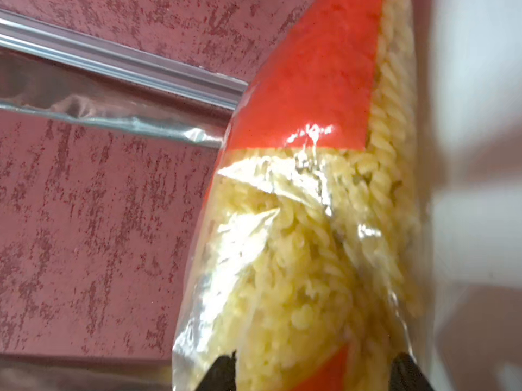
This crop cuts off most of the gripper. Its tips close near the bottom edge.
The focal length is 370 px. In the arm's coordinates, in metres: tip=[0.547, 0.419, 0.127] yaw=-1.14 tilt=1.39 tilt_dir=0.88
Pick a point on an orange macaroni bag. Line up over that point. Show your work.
Orange macaroni bag: pixel (303, 284)
Going straight down, the gripper lands at: (311, 377)
Gap right in the image ≈ 0.002 m
Gap up in the image ≈ 0.022 m
Image right, in the arm's axes = (cos(yaw), sin(yaw)) = (cos(-1.14), sin(-1.14)) = (0.418, -0.909)
Image up, in the arm's axes = (-sin(yaw), cos(yaw)) = (0.909, 0.418)
Move = gap right × image right + gap up × image up = 0.002 × (0.418, -0.909) + 0.022 × (0.909, 0.418) = (0.021, 0.007) m
Target = tip + move = (0.547, 0.419) + (0.021, 0.007) = (0.568, 0.426) m
Distance to move = √(0.021² + 0.007²) = 0.022 m
Already lined up (within 0.02 m)? 0.022 ≥ 0.02, so no
